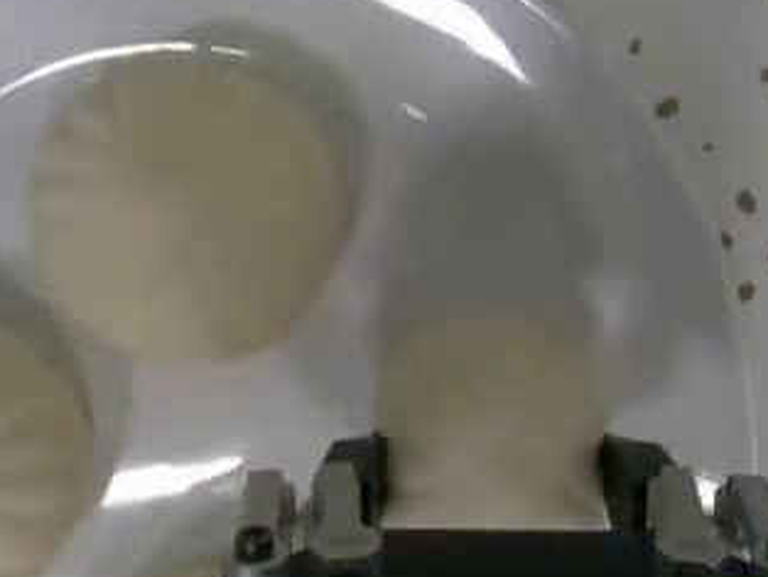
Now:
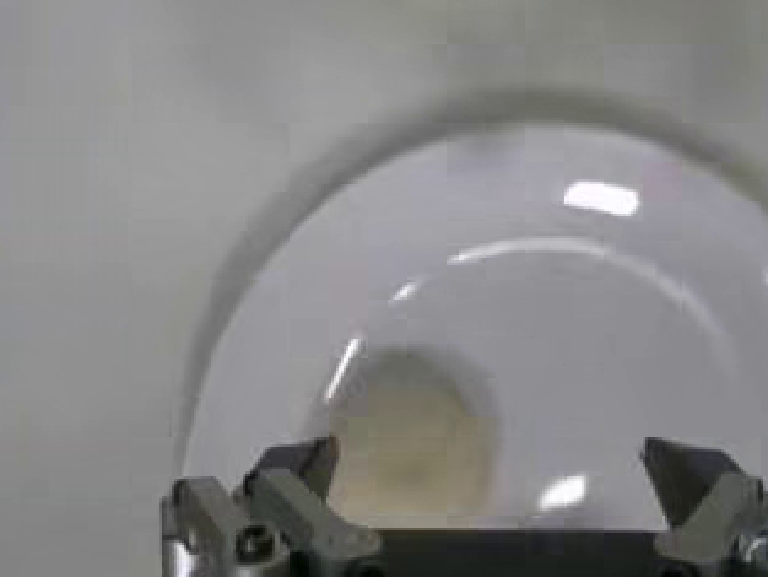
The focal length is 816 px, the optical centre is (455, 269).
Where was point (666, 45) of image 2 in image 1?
out of view
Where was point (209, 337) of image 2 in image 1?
out of view
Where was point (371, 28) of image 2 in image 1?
out of view
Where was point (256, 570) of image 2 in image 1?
on the gripper
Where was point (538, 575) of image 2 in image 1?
on the gripper
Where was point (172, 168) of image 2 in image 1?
out of view
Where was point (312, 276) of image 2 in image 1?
out of view
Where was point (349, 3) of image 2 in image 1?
out of view
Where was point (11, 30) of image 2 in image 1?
out of view
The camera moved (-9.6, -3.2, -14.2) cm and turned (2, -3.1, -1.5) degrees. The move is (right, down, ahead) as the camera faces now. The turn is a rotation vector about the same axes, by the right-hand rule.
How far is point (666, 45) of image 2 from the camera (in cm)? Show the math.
Same point in image 1: out of view, so can't triangulate
Depth by eye ≈ 38.2 cm
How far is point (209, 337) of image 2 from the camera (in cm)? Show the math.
Same point in image 1: out of view, so can't triangulate
Depth by eye ≈ 35.8 cm
